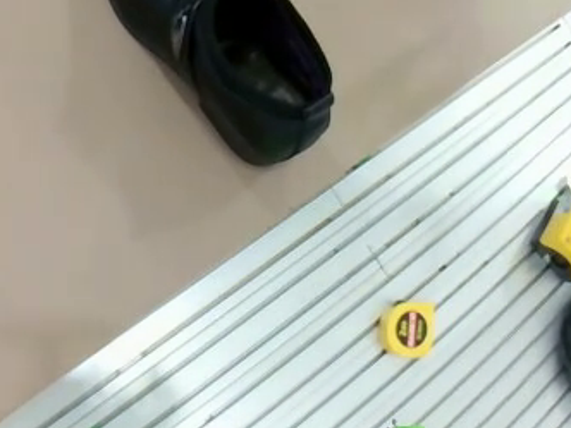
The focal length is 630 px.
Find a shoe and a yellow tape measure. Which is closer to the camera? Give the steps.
Shoe: pixel (202, 9), depth ≈ 39.1 cm
Yellow tape measure: pixel (405, 332), depth ≈ 64.3 cm
Compare the depths: 39.1 < 64.3
Answer: shoe
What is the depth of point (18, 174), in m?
0.44
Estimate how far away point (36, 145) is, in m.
0.45
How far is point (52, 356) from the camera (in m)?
0.44
